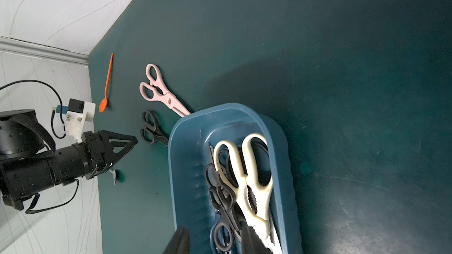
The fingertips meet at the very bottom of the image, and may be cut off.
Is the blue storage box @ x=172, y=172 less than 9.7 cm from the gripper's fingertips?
No.

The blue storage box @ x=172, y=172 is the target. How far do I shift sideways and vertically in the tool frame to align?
5.2 cm left, 8.3 cm down.

